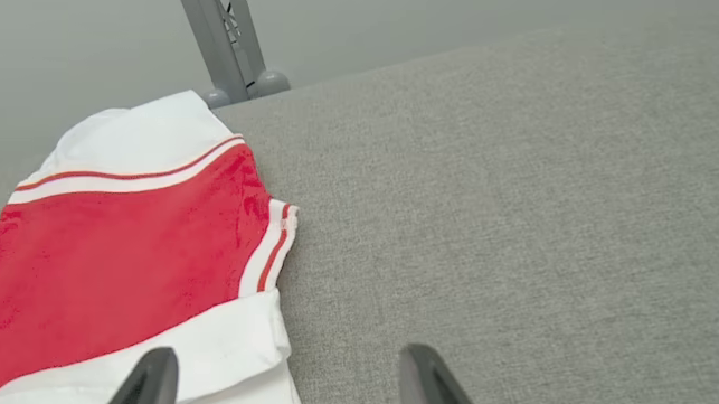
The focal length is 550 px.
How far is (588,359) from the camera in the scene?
0.668ft

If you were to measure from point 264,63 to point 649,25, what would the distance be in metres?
0.409

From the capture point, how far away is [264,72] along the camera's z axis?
67.2cm

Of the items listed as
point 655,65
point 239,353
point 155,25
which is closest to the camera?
point 239,353

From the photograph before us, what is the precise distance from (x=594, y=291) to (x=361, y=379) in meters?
0.098

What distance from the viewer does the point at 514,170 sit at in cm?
29.1

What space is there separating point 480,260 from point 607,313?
0.053m

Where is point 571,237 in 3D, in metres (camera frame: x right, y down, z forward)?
(0.090, 0.016, 0.250)

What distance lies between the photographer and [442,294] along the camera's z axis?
9.18 inches

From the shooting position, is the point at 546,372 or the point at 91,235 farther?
the point at 91,235

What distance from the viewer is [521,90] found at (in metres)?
0.350

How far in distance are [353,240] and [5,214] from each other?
21.2cm

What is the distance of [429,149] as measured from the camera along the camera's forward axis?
12.42 inches

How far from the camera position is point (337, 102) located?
37.6 cm

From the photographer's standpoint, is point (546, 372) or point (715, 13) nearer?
point (546, 372)

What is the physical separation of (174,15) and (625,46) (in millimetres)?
441

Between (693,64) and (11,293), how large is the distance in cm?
39.6

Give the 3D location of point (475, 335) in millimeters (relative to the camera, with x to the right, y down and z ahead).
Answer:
(44, 51, 216)

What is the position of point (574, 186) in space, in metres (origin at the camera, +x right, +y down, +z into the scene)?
(0.099, -0.006, 0.276)

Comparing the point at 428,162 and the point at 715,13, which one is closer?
the point at 428,162

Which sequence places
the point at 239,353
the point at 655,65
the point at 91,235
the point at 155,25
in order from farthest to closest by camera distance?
1. the point at 155,25
2. the point at 655,65
3. the point at 91,235
4. the point at 239,353

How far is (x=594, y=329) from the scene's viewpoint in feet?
0.699

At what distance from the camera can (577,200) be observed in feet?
0.880
